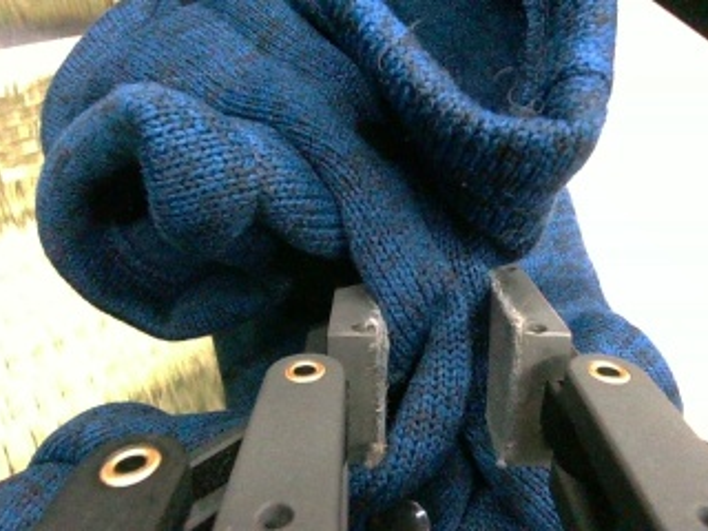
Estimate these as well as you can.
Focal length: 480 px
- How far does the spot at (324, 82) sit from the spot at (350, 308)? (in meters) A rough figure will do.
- 0.04 m.
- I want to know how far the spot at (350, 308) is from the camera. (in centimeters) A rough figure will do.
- 9 cm.
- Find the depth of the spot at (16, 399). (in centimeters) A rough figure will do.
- 25 cm.
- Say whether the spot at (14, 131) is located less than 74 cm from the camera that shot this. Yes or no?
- Yes.
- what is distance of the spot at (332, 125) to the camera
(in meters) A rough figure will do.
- 0.09 m.
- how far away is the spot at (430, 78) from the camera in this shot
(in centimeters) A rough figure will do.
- 8 cm.
